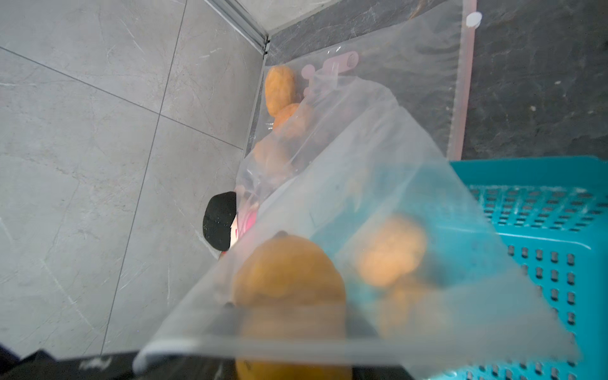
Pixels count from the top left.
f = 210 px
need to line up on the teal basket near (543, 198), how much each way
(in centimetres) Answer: 17.4cm right; 1.7cm up
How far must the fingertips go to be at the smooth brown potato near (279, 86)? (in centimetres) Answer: ~38.1cm
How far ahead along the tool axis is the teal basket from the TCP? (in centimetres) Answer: ~7.0cm
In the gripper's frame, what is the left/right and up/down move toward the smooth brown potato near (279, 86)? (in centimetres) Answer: 2.9cm left; 7.3cm up
